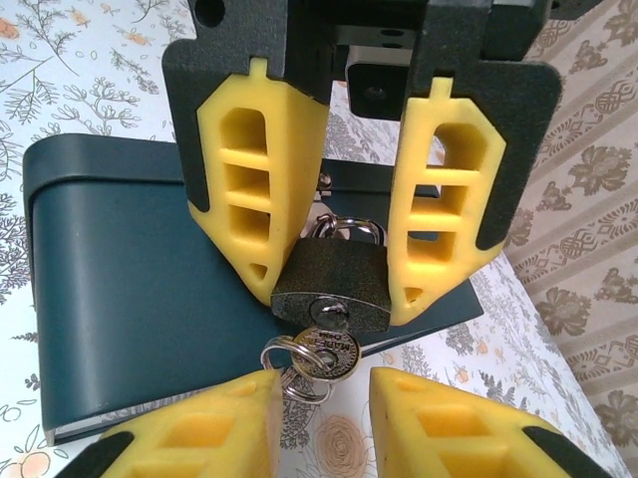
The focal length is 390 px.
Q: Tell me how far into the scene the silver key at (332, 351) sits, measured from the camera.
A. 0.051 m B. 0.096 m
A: B
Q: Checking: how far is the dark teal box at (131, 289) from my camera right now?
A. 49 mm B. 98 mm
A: B
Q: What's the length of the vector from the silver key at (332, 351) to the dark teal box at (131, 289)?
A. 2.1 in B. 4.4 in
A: A
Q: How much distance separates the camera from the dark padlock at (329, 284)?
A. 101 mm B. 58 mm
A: A
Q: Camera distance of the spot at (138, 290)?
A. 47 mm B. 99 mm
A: B
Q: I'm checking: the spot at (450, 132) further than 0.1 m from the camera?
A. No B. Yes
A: A
